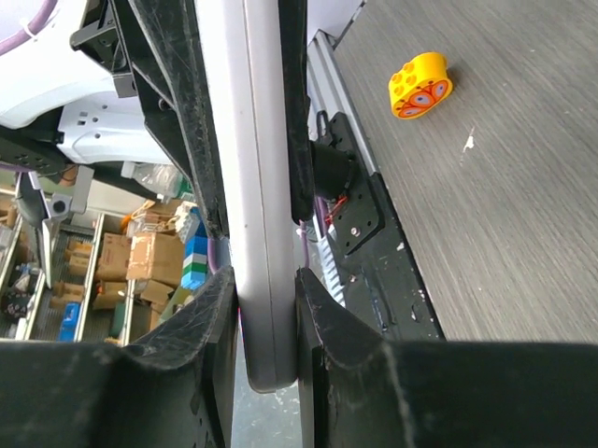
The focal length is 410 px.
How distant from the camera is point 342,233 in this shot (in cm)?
48.5

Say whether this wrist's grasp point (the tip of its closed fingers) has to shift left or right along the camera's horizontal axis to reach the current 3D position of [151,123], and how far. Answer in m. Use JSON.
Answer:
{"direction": "left", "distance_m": 0.045}

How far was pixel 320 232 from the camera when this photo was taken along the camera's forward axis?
538 mm

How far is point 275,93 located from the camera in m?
0.092

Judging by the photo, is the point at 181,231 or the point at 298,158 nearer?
the point at 298,158

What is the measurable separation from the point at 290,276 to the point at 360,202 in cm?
36.8

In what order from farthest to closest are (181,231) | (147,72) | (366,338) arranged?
(181,231), (147,72), (366,338)

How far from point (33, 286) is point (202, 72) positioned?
3867 millimetres

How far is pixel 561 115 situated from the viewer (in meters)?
0.300

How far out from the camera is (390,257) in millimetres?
418

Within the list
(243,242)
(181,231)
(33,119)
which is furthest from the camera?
(181,231)

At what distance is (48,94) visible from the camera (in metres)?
0.326

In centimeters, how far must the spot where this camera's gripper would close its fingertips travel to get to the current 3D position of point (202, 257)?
71.5

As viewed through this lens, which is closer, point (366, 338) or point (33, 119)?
point (366, 338)

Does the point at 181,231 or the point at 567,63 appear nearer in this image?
the point at 567,63

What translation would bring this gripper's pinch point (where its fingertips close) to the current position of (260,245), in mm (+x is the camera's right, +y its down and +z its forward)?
(1, -12, -46)

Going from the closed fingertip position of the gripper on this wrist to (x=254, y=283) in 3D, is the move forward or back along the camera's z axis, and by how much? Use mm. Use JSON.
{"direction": "back", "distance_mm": 42}

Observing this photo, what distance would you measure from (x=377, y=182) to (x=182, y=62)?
14.81 inches

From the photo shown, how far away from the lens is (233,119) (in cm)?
9.1

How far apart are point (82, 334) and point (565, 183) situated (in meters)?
3.649

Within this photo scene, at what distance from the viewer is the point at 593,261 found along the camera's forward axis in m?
0.262

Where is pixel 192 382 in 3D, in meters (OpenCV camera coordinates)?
(-0.017, 0.025, 0.063)

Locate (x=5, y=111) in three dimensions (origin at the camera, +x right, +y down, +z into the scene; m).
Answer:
(-0.265, -0.102, 0.348)

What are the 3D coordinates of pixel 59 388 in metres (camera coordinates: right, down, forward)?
(-0.019, 0.013, 0.031)

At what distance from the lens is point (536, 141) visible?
312 mm

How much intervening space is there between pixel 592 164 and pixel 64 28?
0.374 metres

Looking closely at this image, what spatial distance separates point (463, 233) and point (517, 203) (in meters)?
0.050
